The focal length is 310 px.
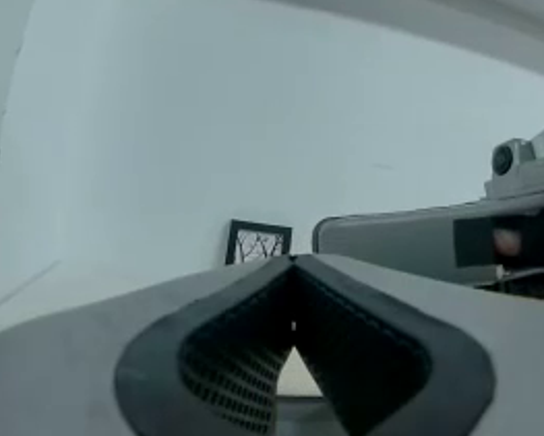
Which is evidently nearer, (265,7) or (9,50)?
(9,50)

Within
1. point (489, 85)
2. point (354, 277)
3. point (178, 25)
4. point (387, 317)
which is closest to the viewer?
point (387, 317)

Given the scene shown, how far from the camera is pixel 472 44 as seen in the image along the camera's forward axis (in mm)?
545

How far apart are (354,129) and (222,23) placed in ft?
1.06

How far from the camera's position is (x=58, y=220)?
1.743 feet

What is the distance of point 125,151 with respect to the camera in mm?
534

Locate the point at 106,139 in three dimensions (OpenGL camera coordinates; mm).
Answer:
(-304, 127, -526)

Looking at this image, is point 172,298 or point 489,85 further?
point 489,85

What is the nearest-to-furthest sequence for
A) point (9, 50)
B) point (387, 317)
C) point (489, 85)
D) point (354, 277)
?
point (387, 317), point (354, 277), point (9, 50), point (489, 85)

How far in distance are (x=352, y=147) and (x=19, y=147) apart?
0.55 meters

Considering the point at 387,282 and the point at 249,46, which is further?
the point at 249,46

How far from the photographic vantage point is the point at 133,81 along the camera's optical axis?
0.50 meters

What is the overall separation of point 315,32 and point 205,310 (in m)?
0.58

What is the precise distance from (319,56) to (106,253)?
0.55 metres

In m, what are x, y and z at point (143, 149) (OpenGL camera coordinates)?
(-0.232, 0.112, -0.536)

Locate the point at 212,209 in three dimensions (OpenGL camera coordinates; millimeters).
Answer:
(-108, 13, -573)

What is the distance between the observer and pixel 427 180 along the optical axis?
605 millimetres

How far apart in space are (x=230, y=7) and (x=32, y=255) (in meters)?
0.56

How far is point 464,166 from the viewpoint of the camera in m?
0.61

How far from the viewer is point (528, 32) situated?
55.0cm

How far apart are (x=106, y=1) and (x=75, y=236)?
45.3 cm

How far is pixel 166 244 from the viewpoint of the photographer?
0.58 metres

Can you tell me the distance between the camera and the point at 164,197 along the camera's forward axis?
22.05 inches
